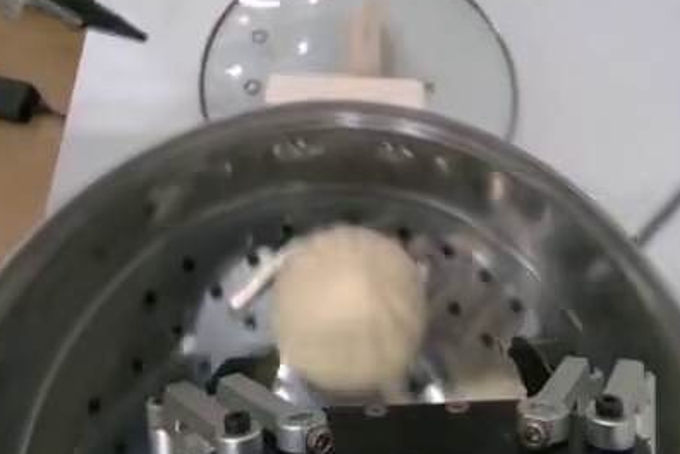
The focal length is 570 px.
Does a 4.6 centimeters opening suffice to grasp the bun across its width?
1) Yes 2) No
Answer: 2
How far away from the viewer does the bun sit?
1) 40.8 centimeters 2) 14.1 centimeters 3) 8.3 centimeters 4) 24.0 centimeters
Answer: 4
